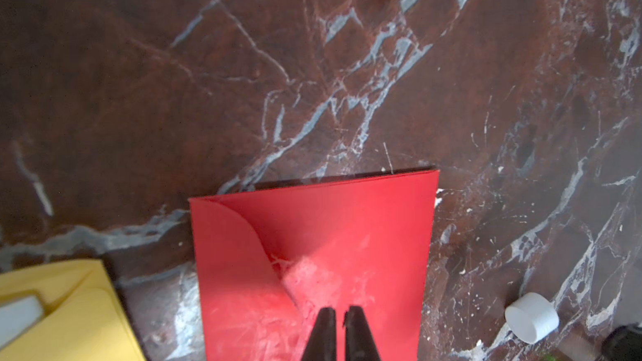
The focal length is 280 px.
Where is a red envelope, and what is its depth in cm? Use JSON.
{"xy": [354, 225], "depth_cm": 12.3}
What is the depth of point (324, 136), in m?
0.111
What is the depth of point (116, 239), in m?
0.088
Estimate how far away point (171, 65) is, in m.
0.084
